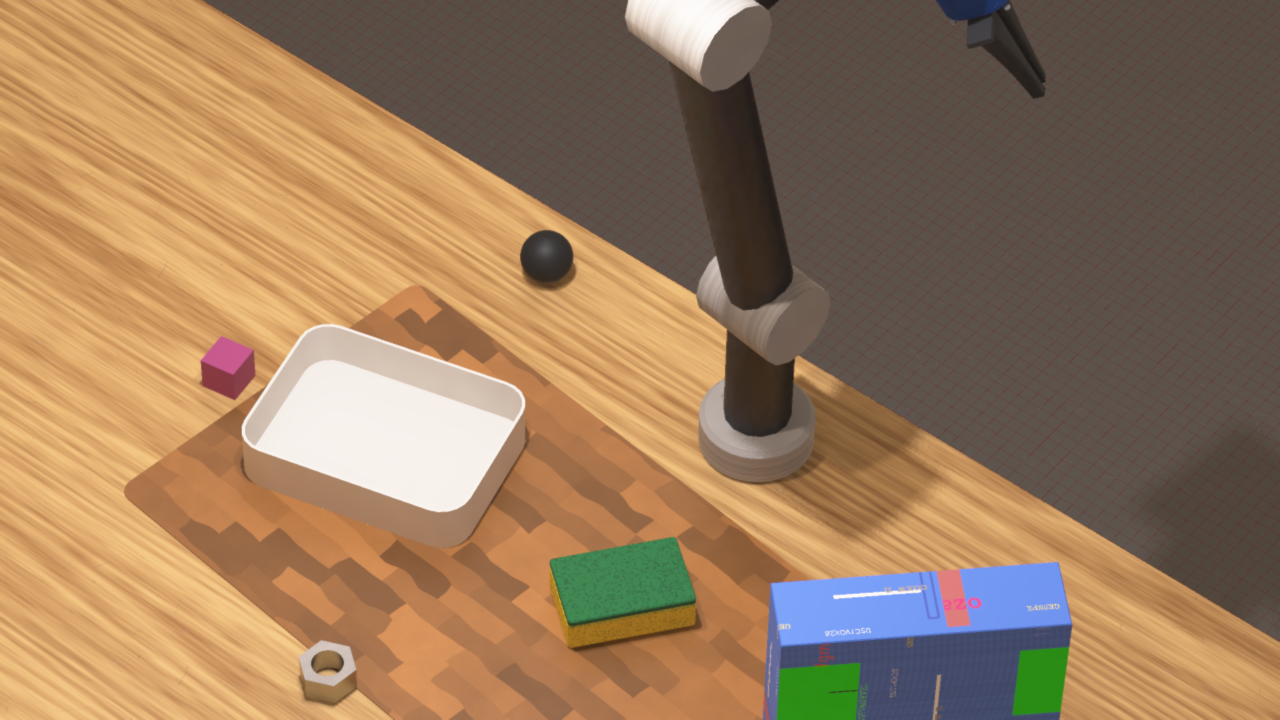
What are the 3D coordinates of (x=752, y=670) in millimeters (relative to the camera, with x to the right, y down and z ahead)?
(84, 231, 3383)

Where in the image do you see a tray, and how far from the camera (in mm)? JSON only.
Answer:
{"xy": [384, 435], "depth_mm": 3529}

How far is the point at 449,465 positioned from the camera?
3510 millimetres

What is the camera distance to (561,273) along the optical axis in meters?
3.626

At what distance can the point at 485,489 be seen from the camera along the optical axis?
136.48 inches

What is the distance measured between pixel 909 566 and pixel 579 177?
134.2 centimetres

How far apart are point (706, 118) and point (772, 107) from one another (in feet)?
5.315

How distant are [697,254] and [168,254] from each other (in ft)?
3.551

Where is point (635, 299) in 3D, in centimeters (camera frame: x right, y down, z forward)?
(-0.4, -4.8, 363.6)

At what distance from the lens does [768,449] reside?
137.21 inches

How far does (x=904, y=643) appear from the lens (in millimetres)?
3048

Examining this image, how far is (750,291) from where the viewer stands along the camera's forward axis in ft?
11.031

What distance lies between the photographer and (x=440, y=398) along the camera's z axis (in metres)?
3.556

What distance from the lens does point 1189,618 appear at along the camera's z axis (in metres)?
3.425

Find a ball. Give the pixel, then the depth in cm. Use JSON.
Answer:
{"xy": [546, 256], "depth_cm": 361.6}

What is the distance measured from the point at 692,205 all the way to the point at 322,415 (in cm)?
121.1

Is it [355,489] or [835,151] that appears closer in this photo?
[355,489]

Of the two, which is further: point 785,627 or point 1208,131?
point 1208,131

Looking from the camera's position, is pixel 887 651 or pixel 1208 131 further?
pixel 1208 131
